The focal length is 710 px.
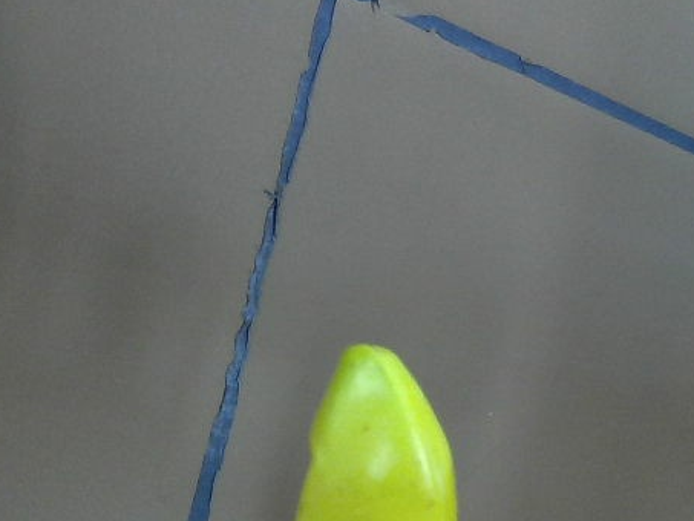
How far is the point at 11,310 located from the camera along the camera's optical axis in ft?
0.931

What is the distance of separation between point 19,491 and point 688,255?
0.431 meters

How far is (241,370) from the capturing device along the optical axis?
0.338 metres

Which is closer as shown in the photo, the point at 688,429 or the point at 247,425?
the point at 247,425

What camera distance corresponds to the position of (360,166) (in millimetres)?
357

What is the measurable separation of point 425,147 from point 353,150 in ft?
0.145

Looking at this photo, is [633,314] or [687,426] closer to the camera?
[633,314]

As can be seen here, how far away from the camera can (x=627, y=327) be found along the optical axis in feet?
1.547

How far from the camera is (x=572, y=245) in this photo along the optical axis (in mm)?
439

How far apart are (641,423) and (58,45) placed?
0.424 meters

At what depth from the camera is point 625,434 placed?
0.482 metres

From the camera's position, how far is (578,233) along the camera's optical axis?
1.442 feet

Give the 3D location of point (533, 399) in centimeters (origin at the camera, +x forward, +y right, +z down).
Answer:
(43.7, 11.2, 8.3)

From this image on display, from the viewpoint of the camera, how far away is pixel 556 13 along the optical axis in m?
0.411

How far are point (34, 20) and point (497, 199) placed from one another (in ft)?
0.830

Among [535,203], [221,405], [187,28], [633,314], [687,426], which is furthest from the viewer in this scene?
[687,426]

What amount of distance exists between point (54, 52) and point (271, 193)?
0.112 metres

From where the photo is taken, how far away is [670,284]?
48.8 cm

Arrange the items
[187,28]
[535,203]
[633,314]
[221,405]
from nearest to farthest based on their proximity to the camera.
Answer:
[187,28], [221,405], [535,203], [633,314]

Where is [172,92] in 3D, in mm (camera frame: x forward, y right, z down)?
(306, -76, -73)

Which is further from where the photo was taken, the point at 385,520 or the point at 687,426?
the point at 687,426

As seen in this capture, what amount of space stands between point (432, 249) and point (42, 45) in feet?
0.705

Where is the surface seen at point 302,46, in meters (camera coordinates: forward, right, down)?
(0.334, -0.021, -0.101)
